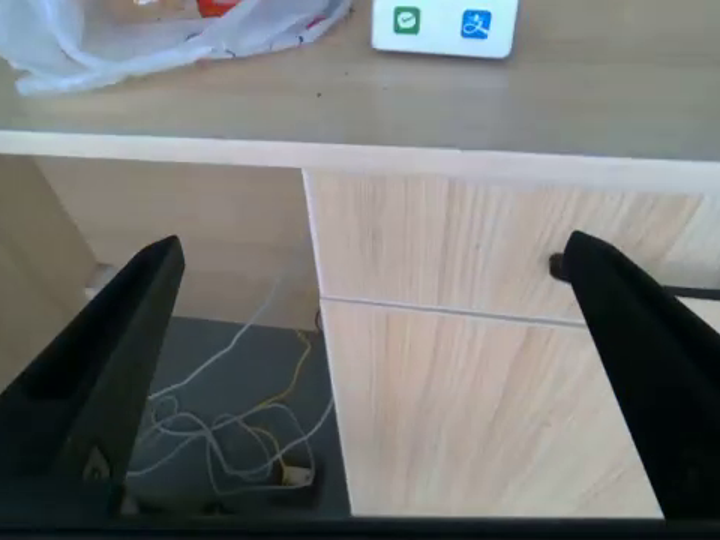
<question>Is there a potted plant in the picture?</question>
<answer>No, there isn't.</answer>
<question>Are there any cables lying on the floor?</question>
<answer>Yes, there are.</answer>
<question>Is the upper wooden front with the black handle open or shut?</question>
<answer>It is shut.</answer>
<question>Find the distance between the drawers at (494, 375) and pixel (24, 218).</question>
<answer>1075 millimetres</answer>
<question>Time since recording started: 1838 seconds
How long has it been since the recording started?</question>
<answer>It has been 1838 seconds since the recording started.</answer>
